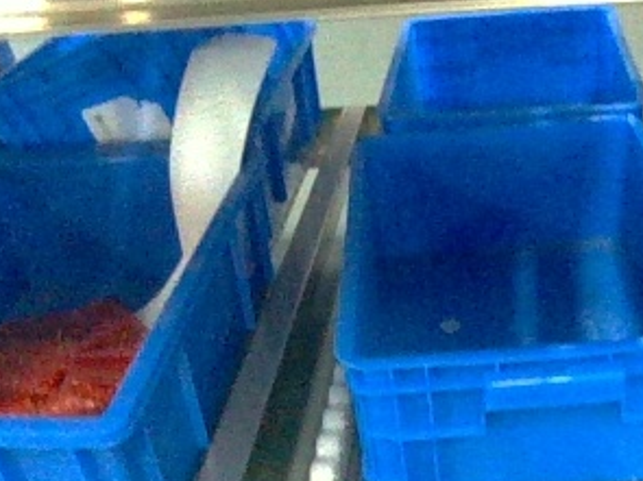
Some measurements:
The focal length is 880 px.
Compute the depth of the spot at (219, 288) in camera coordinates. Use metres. 0.87 m
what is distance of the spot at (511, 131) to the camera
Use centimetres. 99 cm
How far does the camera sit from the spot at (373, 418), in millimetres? 669 mm
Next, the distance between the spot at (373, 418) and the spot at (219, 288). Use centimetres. 26 cm
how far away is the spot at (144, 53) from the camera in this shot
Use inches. 42 in
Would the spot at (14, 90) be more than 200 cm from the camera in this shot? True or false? false
